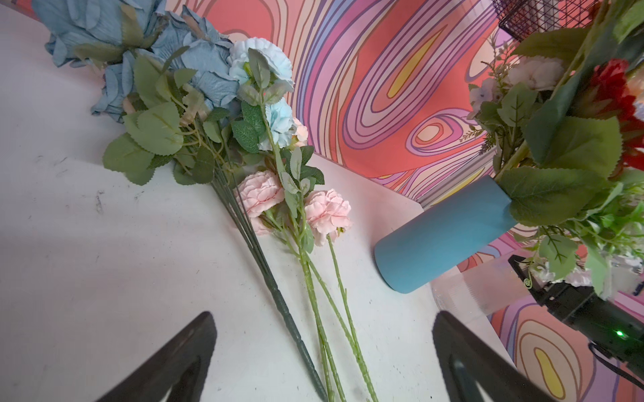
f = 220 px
<question>Lateral offset direction of the green leaf near x=126, y=156 relative to the TCP: left or right? Answer in a sentence.</question>
<answer>I'd say left.</answer>
<question>Is the blue vase near x=437, y=240 inside 22 inches of the manipulator's finger tips?</question>
<answer>yes</answer>
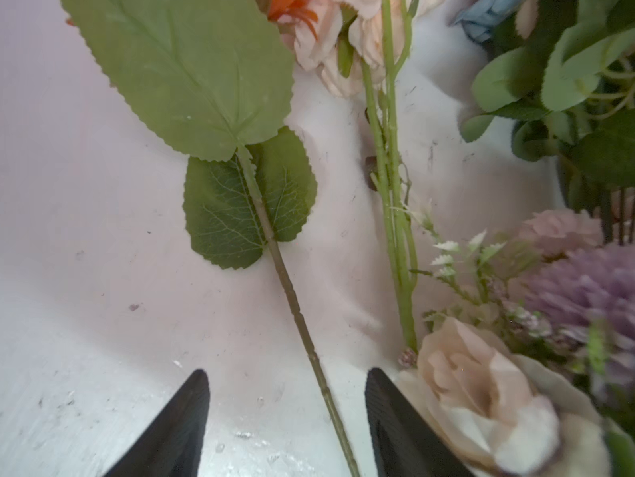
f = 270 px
<question>Lateral offset direction of the green leaf near x=203, y=79 relative to the TCP: left or right? Answer in a sentence.</question>
<answer>I'd say left.</answer>
<question>Is the green stem near x=243, y=155 inside 2 inches of the manipulator's finger tips?</question>
<answer>no</answer>
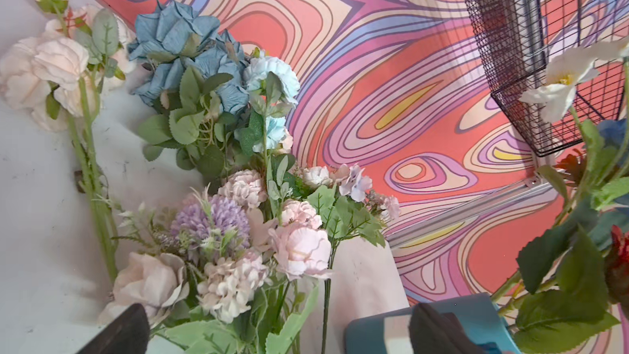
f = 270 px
<question>Lateral offset direction of the green leaf near x=557, y=322 relative to the TCP: left or right? Answer in a sentence.</question>
<answer>I'd say right.</answer>
<question>Is the blue vase near x=474, y=309 inside 20 inches of the manipulator's finger tips?</question>
<answer>yes</answer>
